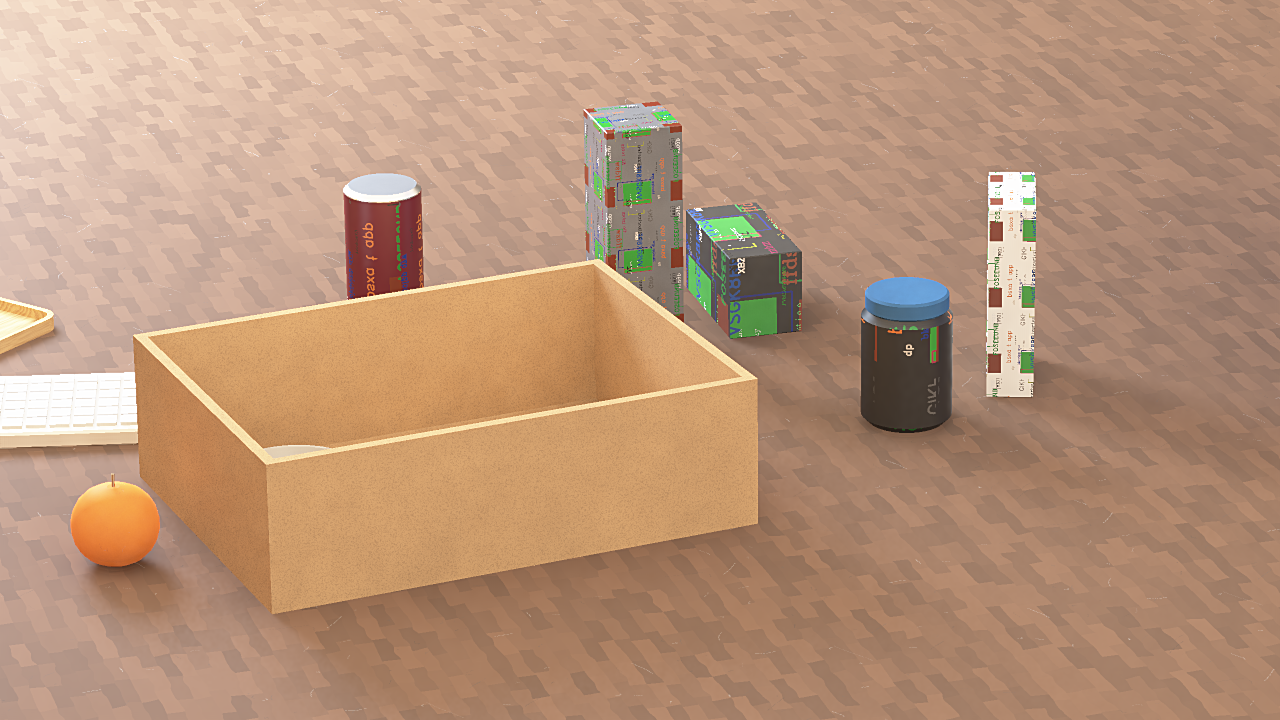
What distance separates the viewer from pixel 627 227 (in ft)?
13.980

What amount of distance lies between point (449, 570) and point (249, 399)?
29.9cm

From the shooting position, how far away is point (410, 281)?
4361mm

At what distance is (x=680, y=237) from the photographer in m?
4.278

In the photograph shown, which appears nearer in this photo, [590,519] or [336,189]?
[590,519]

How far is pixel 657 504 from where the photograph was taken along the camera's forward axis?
3.925m

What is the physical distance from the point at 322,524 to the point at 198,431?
159 millimetres

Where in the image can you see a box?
(636, 197)

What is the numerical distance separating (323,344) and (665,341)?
0.275 metres

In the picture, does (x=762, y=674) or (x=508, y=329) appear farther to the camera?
(x=508, y=329)

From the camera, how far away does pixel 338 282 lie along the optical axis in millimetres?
4486

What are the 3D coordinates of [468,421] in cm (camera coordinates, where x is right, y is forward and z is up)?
(-13.9, 416.7, -5.0)

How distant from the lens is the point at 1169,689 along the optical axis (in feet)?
12.055

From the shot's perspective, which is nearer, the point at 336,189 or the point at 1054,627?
the point at 1054,627

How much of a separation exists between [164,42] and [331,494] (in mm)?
1427

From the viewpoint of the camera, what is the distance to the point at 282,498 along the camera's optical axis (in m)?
3.789

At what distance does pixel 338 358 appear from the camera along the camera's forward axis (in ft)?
13.457

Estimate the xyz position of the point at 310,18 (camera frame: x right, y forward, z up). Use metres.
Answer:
(-0.335, 5.216, 0.347)
